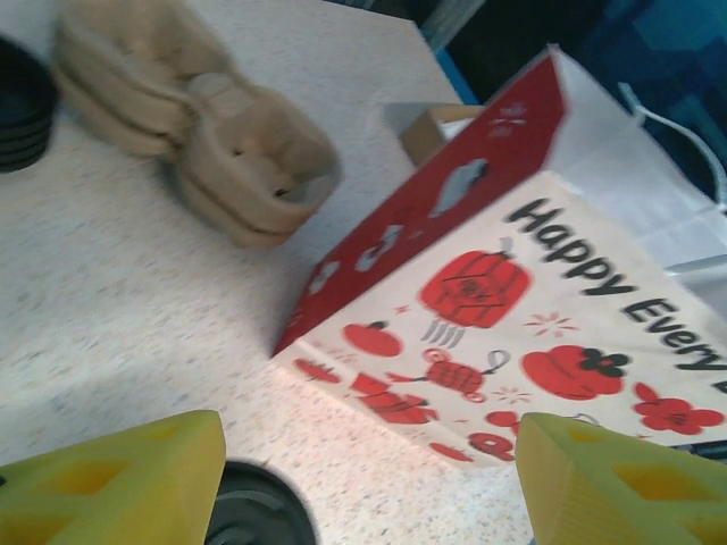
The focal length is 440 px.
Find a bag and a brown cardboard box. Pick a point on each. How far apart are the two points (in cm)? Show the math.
Bag: pixel (485, 301), depth: about 22.3 cm
Brown cardboard box: pixel (423, 139), depth: about 55.5 cm
Difference in the image plane: about 18.2 cm
Depth difference = 55.5 - 22.3 = 33.2 cm
Straight-line distance = sqrt(difference in the image plane^2 + depth difference^2) = sqrt(18.2^2 + 33.2^2) = 37.9 cm
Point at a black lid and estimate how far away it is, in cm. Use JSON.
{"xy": [258, 510], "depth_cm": 18.7}
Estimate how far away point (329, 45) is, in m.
0.590
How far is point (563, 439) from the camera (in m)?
0.075
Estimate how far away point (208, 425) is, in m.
0.086
